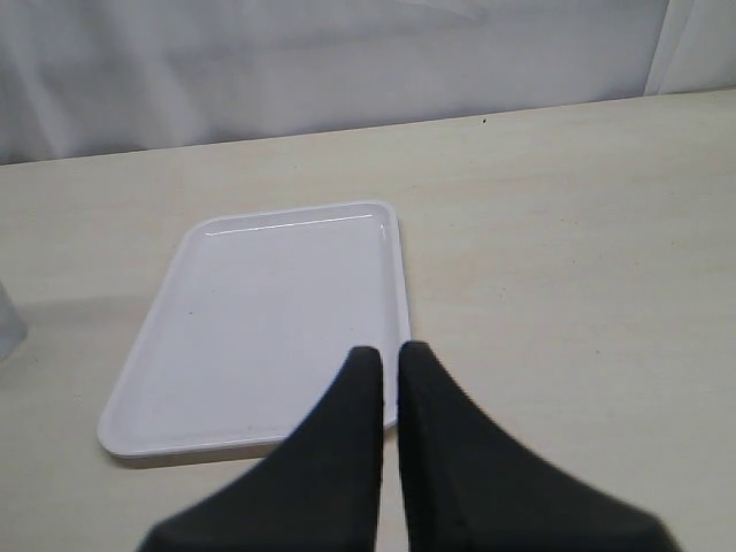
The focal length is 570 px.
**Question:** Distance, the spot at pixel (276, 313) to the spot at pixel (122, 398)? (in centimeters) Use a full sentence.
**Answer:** The direct distance between the spot at pixel (276, 313) and the spot at pixel (122, 398) works out to 11.4 centimeters.

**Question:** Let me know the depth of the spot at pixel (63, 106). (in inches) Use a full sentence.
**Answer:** The depth of the spot at pixel (63, 106) is 28.8 inches.

